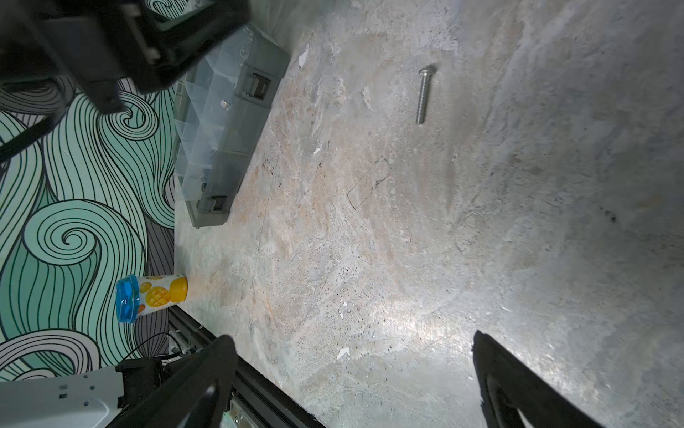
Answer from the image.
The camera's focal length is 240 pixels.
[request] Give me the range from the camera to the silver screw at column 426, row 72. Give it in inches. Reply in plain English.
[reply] I'd estimate 7.3 in.
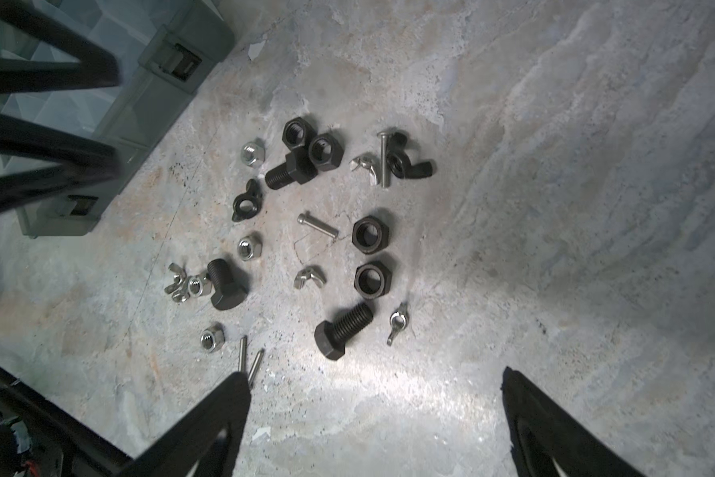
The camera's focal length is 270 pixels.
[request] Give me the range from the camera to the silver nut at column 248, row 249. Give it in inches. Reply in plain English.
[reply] I'd estimate 9.4 in.
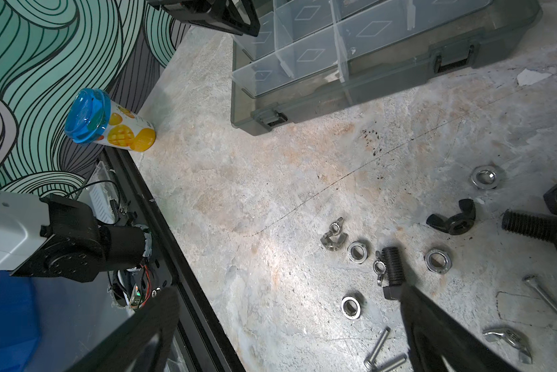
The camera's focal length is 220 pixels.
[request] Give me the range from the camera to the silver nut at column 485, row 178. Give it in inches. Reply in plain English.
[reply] I'd estimate 7.8 in.
